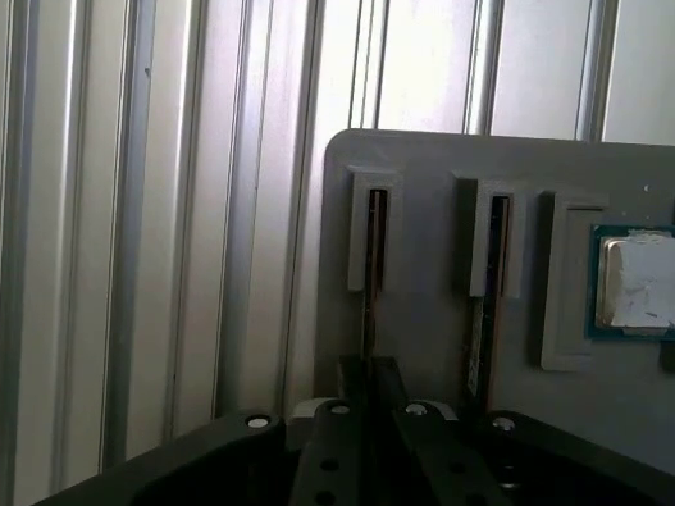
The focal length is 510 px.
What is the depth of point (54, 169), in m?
0.175
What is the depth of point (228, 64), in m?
0.173
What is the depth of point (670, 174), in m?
0.167
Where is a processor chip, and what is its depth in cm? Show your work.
Position in the image: (643, 281)
Edges: (645, 337), (647, 228)
Span in pixels = √((647 − 645)² + (337 − 228)²) = 109 px
Real span ≈ 3.5 cm
Depth = focal length × real span / span in pixels = 510 × 3.5 / 109 = 16.4 cm
